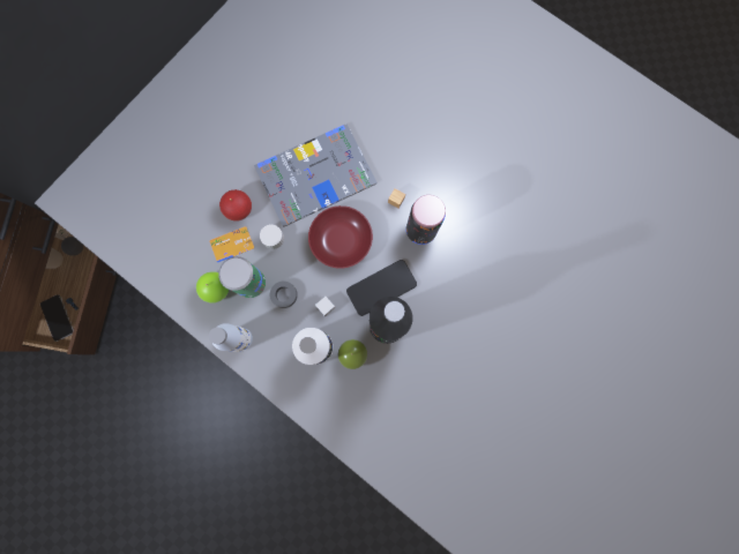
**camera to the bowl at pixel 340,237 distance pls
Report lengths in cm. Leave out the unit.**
104.0

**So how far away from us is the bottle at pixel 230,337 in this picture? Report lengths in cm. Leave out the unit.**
87.6

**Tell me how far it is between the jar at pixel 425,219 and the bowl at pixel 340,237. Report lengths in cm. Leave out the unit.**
21.9

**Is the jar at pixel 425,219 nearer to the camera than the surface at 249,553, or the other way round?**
jar at pixel 425,219

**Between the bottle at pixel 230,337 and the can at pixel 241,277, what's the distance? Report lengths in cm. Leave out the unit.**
11.5

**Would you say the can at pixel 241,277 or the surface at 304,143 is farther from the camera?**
surface at 304,143

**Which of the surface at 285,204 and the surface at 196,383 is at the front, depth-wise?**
surface at 285,204

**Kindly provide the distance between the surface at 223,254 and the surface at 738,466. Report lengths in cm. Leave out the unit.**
115.3

